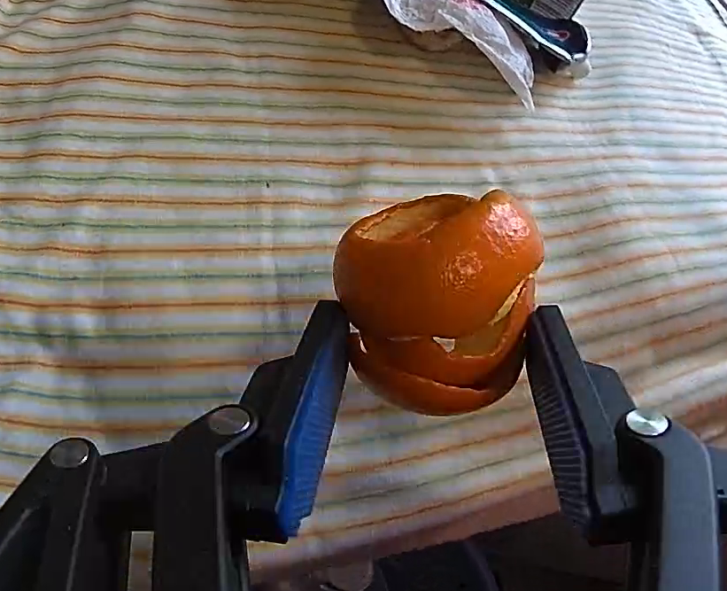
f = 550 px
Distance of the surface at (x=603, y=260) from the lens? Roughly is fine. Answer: 21 cm.
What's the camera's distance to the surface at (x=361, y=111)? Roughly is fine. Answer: 21 cm.
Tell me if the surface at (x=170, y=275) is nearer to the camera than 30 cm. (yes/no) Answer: Yes.
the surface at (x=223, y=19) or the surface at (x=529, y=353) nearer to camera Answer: The surface at (x=529, y=353).
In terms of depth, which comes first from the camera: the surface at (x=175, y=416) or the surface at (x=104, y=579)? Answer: The surface at (x=104, y=579).
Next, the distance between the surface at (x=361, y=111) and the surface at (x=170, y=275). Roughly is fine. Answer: 10 cm.
